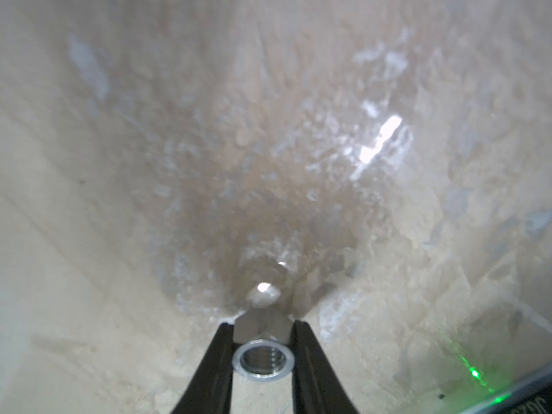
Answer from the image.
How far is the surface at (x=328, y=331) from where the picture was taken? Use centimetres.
10.7
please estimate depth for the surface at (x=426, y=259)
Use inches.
3.5
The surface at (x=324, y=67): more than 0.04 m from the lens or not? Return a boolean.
true
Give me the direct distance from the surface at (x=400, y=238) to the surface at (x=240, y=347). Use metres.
0.068
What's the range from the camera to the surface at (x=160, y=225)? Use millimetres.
87
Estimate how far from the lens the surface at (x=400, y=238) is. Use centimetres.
8.7
